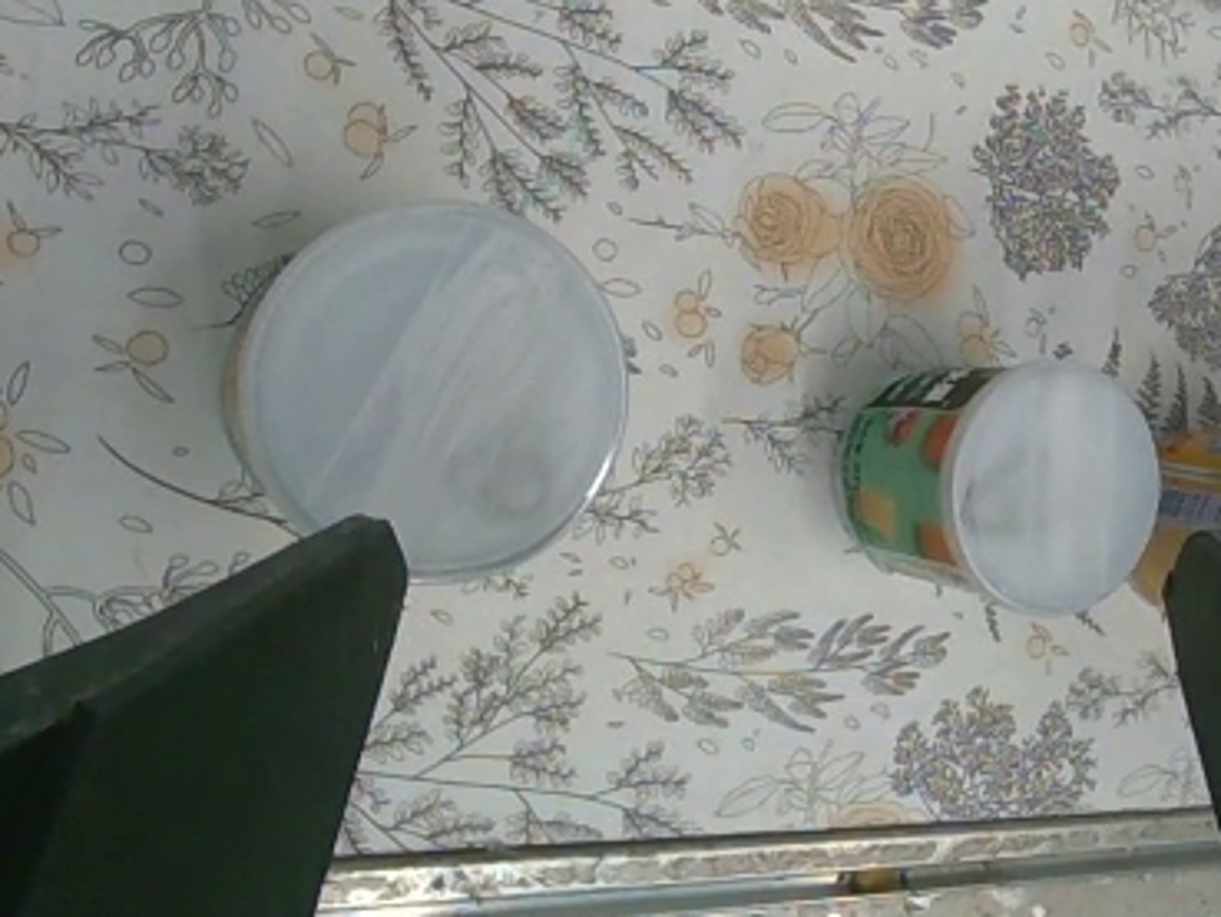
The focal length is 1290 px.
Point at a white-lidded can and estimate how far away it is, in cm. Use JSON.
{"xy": [431, 365], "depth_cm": 24.8}
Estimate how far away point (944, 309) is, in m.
0.41
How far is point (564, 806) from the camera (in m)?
0.35
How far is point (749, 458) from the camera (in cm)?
37.5
